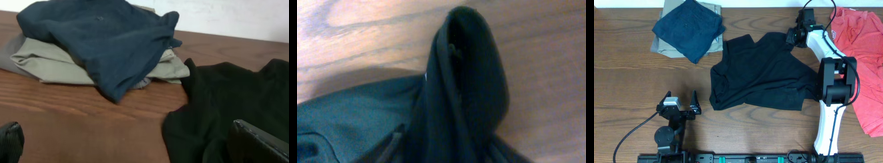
<question>What left-right shift would put the TCP in line with the shirt @ <259, 102>?</question>
<answer>Right: 9.2 inches.</answer>
<question>how far do I still have to push forward to be even with the shirt @ <259, 102></question>
<answer>~9.2 inches.</answer>
